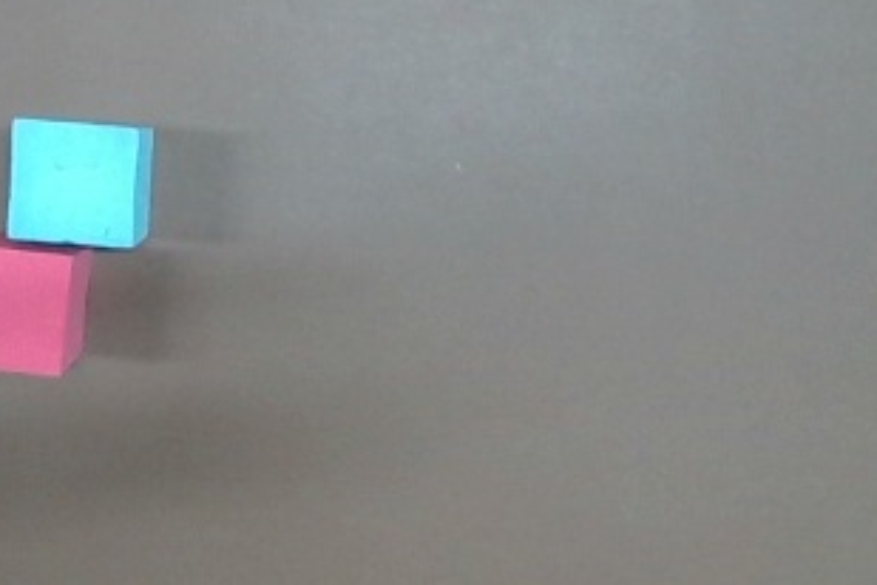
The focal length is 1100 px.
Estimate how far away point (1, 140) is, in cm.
58.3
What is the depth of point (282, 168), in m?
0.586
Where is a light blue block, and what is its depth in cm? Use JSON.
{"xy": [83, 183], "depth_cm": 52.9}
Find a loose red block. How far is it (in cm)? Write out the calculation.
Location: (18, 302)
Edges: (7, 373), (23, 246)
Apparent span = sqrt((23 - 7)**2 + (373 - 246)**2) = 128 px
Actual span ~ 6.3 cm
Distance = focal length * actual span / apparent span = 1100 * 6.3 / 128 = 54.1 cm
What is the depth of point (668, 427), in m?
0.601
